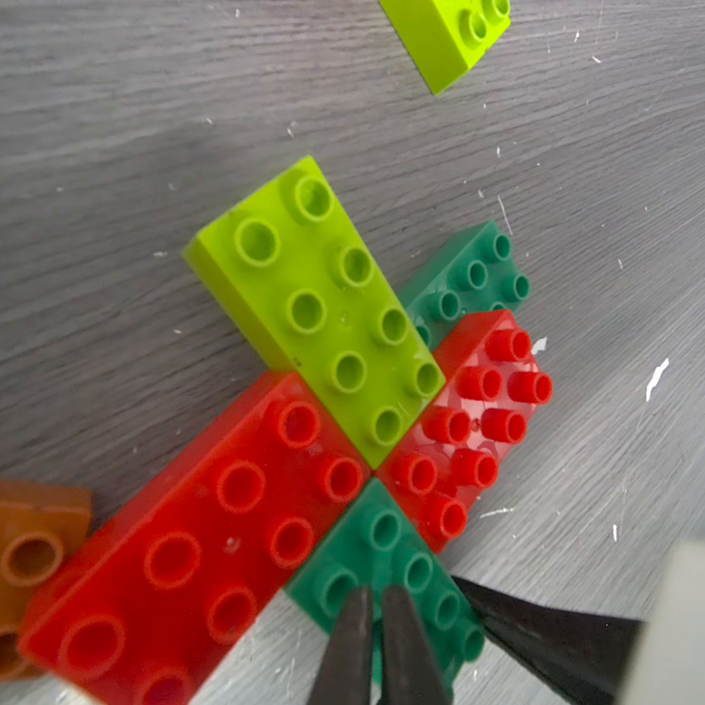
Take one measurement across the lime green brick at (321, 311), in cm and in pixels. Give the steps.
Real size: about 5.9 cm
Edges: (243, 201), (406, 431)
Apparent size = sqrt((406 - 243)^2 + (431 - 201)^2) = 282 px
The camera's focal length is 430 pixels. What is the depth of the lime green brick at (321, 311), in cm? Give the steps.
Distance from the camera = focal length * real size / apparent size = 430 * 5.9 / 282 = 9.0 cm
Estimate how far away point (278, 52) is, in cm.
12.9
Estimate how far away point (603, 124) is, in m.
0.225
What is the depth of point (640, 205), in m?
0.247
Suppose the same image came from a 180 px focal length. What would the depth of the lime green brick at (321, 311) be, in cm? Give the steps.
Distance from the camera = focal length * real size / apparent size = 180 * 5.9 / 282 = 3.8 cm
